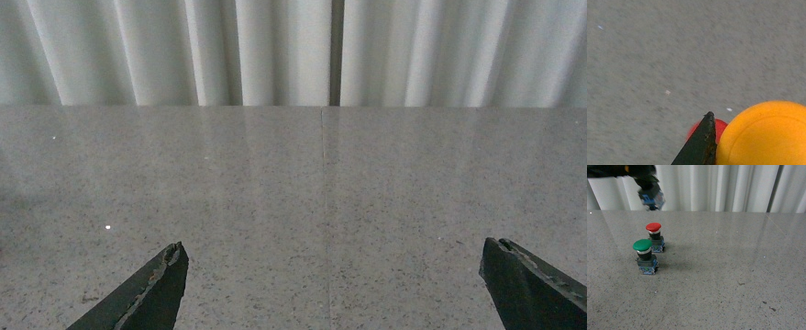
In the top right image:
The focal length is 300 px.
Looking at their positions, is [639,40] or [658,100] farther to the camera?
[639,40]

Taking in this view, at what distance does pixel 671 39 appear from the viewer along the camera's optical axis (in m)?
0.40

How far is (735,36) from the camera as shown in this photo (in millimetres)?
398

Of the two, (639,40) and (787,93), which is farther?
(639,40)

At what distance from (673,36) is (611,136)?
0.15 m

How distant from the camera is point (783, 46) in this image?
1.252 feet

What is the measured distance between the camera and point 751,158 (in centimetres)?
8.0

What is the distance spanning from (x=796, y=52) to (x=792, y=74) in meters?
0.04

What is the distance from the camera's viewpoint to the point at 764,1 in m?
0.43

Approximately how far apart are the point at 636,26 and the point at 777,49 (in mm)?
197

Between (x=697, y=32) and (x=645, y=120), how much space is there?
0.468 ft

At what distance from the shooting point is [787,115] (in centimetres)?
8.1

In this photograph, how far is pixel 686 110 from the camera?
1.112 ft

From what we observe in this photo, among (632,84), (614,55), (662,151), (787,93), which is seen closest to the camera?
(662,151)

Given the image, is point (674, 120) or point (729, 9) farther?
point (729, 9)

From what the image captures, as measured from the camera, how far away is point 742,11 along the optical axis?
426 mm

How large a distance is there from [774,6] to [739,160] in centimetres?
38.7

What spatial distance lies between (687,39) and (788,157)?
33.4 cm

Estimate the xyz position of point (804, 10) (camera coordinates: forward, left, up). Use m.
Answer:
(0.420, -0.163, 0.108)

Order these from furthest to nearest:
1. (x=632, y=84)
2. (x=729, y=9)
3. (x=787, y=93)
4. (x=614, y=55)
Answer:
(x=729, y=9), (x=614, y=55), (x=632, y=84), (x=787, y=93)

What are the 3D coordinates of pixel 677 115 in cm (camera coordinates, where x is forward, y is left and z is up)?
(33.7, 2.0, -3.5)

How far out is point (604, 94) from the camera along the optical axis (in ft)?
1.18

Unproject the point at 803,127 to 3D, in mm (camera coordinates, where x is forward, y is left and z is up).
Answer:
(79, -29, -12)
